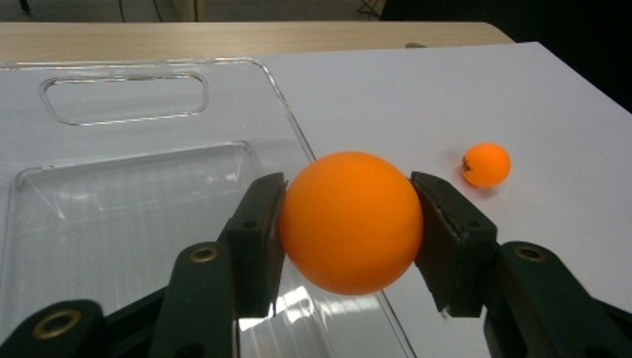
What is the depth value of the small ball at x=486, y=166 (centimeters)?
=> The small ball at x=486, y=166 sits about 27.5 cm away.
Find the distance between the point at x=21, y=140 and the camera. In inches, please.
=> 8.0 in, roughly.
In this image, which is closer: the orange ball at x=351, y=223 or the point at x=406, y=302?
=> The orange ball at x=351, y=223, I think.
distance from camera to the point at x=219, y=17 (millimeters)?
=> 1474 mm, roughly.
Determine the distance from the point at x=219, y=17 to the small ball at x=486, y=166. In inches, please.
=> Estimated: 59.9 in.
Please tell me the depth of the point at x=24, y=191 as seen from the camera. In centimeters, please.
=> 19.9 cm, roughly.
